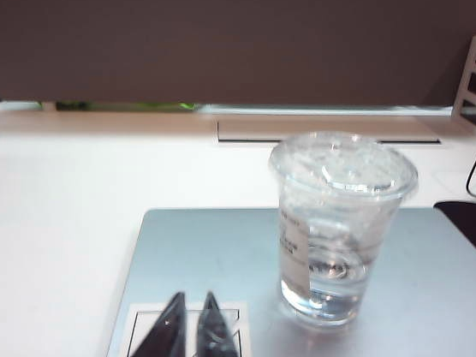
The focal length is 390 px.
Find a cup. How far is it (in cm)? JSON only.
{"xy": [344, 183], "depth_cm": 24.1}
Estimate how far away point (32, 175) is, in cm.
50.9
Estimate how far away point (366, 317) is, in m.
0.29
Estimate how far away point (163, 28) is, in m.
0.67
